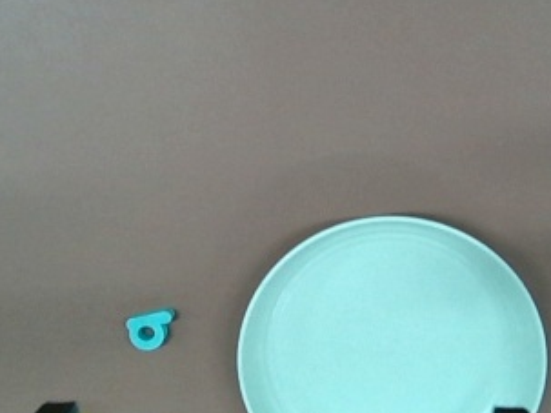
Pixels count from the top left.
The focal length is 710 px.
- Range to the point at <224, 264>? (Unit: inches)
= 18.9
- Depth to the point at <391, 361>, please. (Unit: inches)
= 18.7
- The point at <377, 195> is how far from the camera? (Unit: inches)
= 17.9
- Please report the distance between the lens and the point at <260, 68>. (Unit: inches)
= 17.6
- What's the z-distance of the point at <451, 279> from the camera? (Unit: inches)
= 18.0
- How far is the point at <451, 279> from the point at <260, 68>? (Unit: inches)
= 7.3
